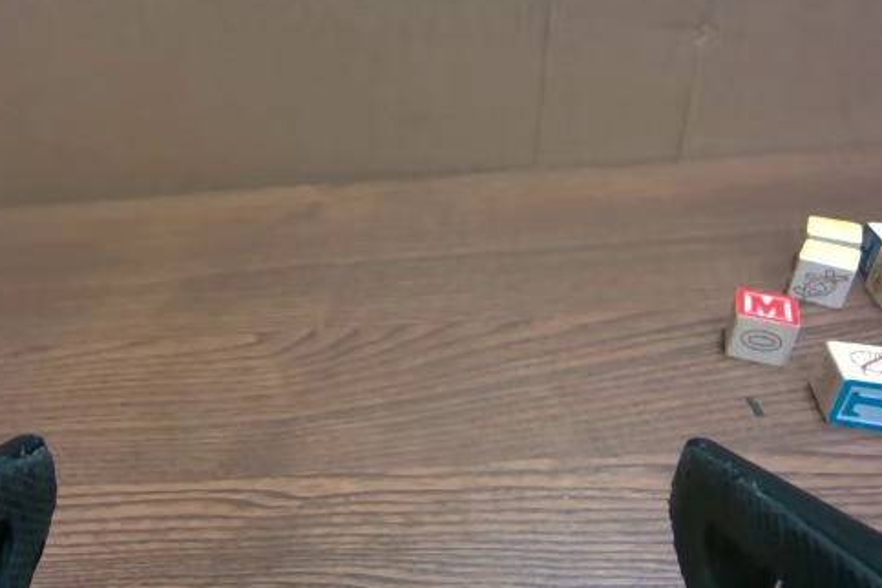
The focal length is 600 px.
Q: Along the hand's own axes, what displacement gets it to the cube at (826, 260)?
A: 0.300 meters to the right; 0.092 meters down; 0.266 meters forward.
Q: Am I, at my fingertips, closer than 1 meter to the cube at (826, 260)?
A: Yep.
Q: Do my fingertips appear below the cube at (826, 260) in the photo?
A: Yep.
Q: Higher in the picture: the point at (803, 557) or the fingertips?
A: The fingertips.
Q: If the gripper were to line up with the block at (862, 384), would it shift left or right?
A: Right.
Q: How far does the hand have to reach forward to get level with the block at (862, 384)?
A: Roughly 0.160 meters.
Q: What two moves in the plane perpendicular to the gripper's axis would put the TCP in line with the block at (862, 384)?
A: 0.247 meters to the right; 0.108 meters down.
